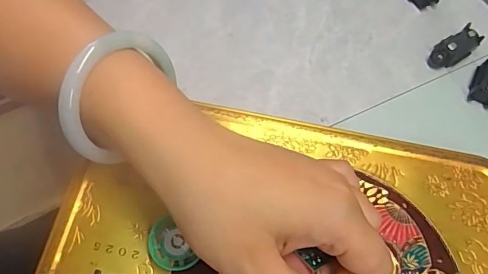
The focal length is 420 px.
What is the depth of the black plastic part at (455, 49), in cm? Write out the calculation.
Endpoints: (428, 66), (478, 32)
True size ≈ 3.9 cm
Size in the image = √((478 - 428)² + (66 - 32)²) = 60 px
Depth = focal length · true size / size in the image = 420 · 3.9 / 60 = 27.3 cm
